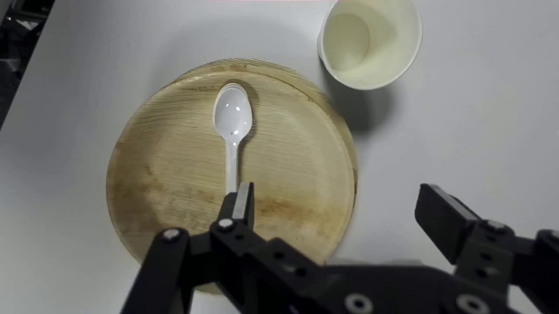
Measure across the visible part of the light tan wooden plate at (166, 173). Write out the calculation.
Actual size ≈ 23.5 cm
Opposite edges: (110, 160), (355, 161)
Size in the image = √((355 − 110)² + (161 − 160)²) = 245 px
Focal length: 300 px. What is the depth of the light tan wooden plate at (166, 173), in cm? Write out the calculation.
Distance from the camera = focal length × actual size ÷ size in the image = 300 × 23.5 ÷ 245 = 28.8 cm
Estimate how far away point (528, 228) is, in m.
0.392
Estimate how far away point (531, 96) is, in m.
0.337
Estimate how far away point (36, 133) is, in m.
0.330
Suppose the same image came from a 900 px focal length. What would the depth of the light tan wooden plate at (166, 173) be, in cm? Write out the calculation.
Distance from the camera = focal length × actual size ÷ size in the image = 900 × 23.5 ÷ 245 = 86.3 cm
